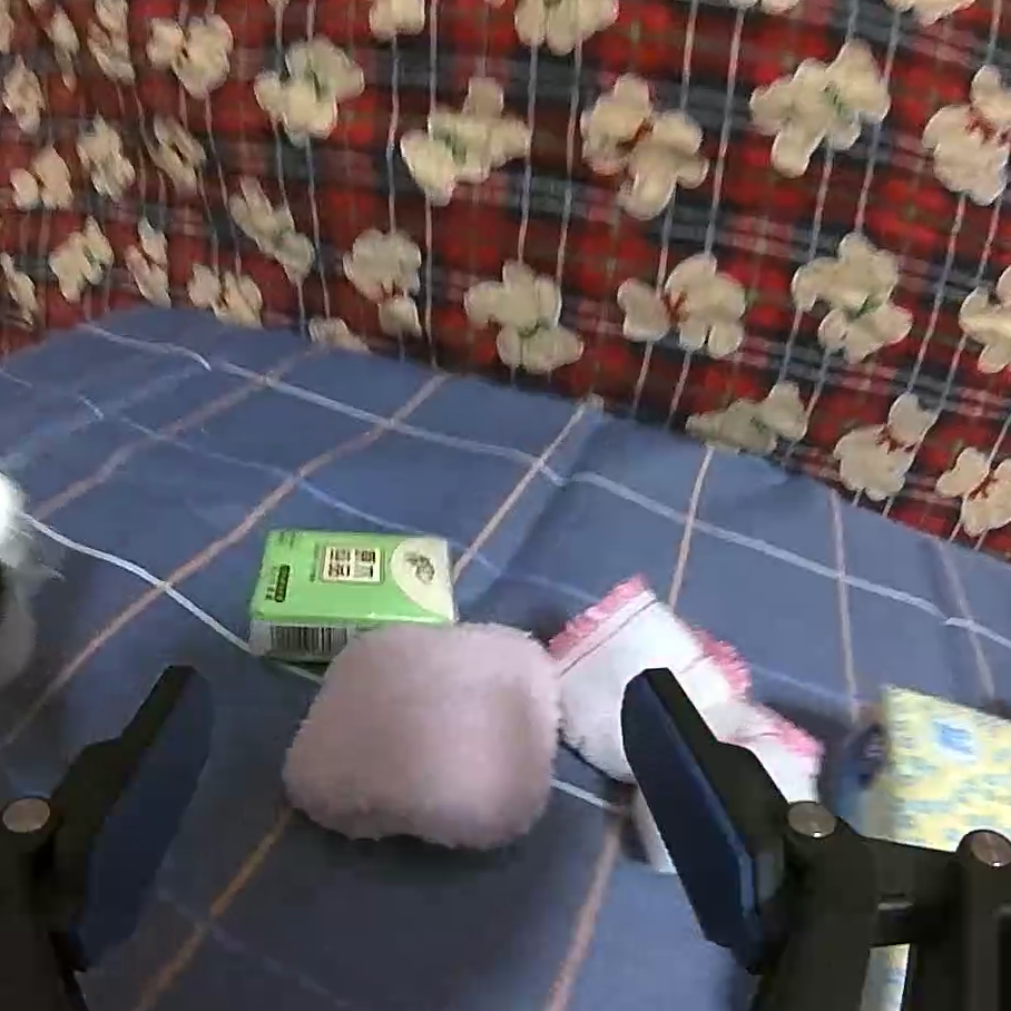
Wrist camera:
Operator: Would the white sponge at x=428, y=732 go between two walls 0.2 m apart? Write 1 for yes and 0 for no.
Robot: 1
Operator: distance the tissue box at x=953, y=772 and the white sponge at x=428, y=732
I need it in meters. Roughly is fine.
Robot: 0.15
